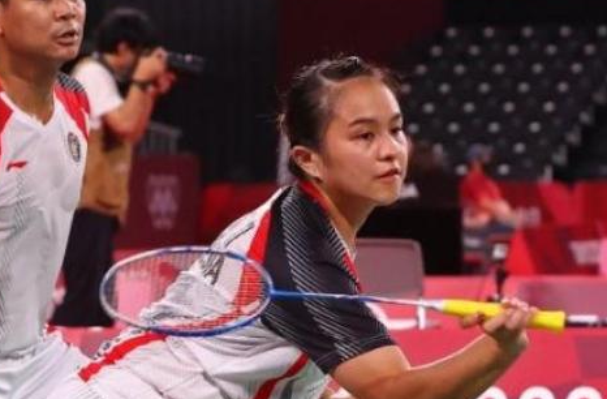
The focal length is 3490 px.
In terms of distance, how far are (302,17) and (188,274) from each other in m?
32.3

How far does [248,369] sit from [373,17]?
33.1m

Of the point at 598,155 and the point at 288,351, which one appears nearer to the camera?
the point at 288,351

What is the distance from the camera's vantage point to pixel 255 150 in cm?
3652

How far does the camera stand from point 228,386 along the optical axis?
5.60 metres

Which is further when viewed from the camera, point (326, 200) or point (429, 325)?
point (429, 325)

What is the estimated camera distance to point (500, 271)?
1125cm

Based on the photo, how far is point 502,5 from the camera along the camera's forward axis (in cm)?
3992

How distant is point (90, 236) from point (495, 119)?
24.9 m

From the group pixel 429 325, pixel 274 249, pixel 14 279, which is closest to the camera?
pixel 274 249

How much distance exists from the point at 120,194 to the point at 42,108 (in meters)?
6.81

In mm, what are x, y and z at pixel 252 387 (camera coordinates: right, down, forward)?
(-83, 303, 5619)

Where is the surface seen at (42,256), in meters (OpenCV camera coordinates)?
(-0.51, 0.11, 6.79)

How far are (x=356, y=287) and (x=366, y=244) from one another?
692cm

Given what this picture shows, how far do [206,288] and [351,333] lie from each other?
339mm

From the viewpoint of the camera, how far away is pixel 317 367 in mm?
5558

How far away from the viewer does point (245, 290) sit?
5.46 meters

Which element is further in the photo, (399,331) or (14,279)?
(399,331)

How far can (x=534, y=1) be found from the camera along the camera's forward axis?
39.8 m

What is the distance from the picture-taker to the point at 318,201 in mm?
5508

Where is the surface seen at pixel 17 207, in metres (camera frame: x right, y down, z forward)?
(-0.55, 0.02, 6.66)

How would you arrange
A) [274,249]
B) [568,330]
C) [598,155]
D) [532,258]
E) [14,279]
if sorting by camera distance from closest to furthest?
[274,249], [14,279], [568,330], [532,258], [598,155]

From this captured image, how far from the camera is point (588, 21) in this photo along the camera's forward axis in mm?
39369
